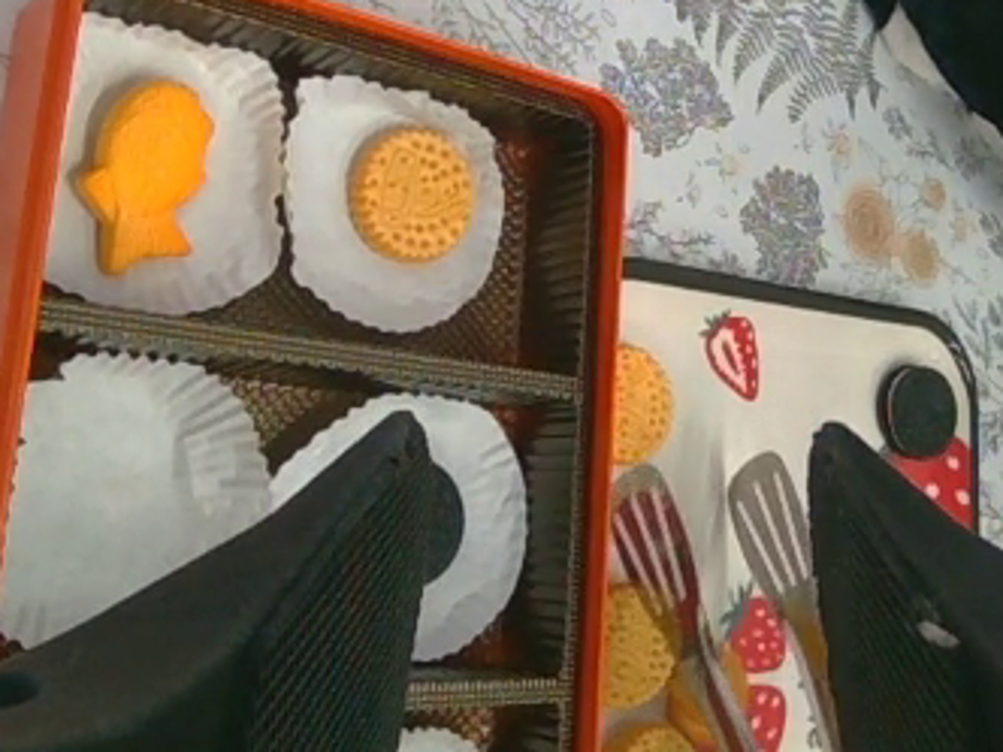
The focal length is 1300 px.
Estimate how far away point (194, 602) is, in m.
0.092
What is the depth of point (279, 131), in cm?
43.2
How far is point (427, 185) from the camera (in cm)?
47.0
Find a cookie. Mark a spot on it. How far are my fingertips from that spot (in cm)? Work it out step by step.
Where the fingertips would meet: pixel (621, 434), depth ≈ 14.9 cm
Cookie: pixel (406, 173), depth ≈ 46.4 cm
Ahead = object depth - fingertip depth = 46.4 - 14.9 = 31.5 cm
Right of the fingertips ≈ -8.2 cm
Down from the fingertips ≈ -5.3 cm
Distance = √(ahead² + right² + down²) = √(31.5² + (-8.2)² + (-5.3)²) = 33.0 cm
